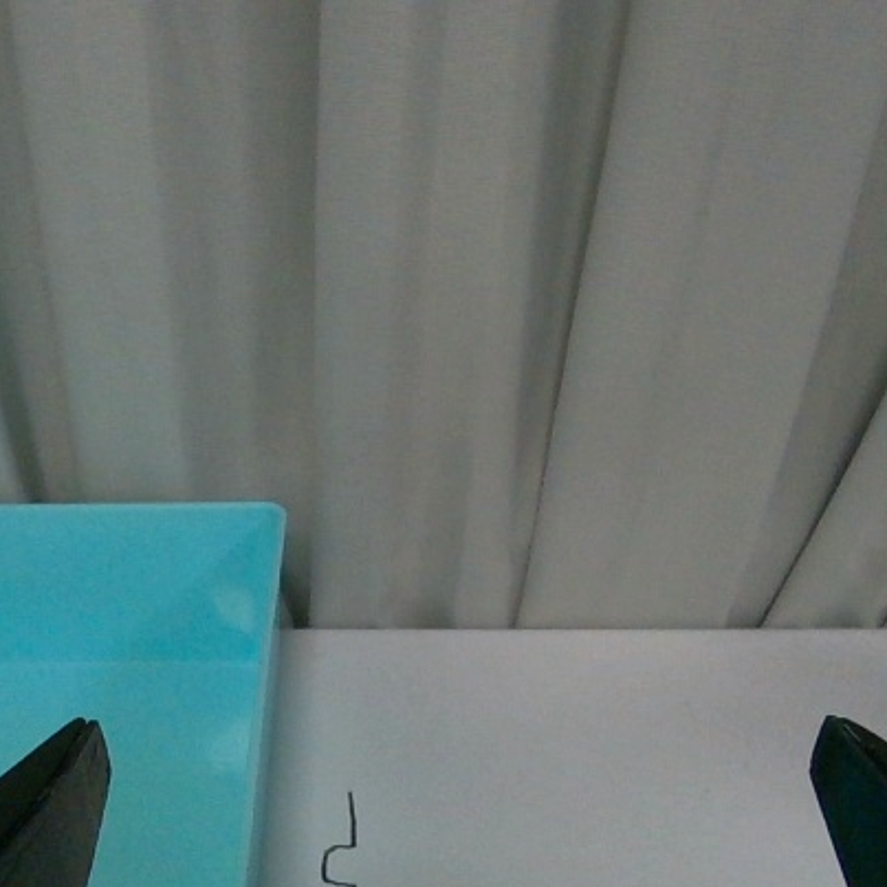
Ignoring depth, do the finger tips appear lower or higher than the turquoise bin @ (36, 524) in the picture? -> lower
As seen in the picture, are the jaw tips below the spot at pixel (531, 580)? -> yes
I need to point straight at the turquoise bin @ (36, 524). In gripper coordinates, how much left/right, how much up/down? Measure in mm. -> 179 millimeters left and 151 millimeters down
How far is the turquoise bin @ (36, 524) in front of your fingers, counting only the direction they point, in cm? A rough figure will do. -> 32 centimeters
